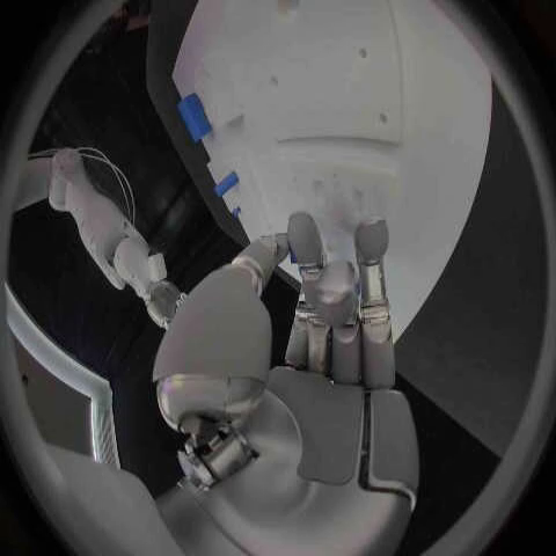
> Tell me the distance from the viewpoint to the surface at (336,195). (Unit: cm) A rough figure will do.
12 centimeters
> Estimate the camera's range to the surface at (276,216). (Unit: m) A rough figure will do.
0.23 meters
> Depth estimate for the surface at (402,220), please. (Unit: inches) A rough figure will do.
4 inches
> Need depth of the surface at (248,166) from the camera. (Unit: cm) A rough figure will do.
19 centimeters
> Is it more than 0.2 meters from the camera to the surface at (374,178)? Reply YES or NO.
NO
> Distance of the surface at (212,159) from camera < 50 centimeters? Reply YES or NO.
YES
